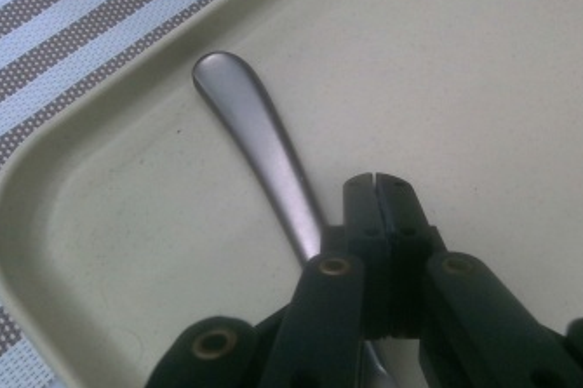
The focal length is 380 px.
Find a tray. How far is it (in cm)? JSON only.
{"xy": [505, 89], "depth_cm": 13.0}
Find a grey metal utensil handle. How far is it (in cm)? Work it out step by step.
Location: (228, 84)
Edges: (249, 162), (288, 138)
Span in pixels = √((288 − 249)² + (162 − 138)²) = 46 px
Actual span ≈ 1.4 cm
Distance = focal length × actual span ÷ span in pixels = 380 × 1.4 ÷ 46 = 11.6 cm
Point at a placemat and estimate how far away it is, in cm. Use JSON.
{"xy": [60, 25], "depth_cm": 13.2}
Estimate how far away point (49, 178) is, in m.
0.11
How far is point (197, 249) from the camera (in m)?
0.11
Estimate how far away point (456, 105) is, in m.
0.13
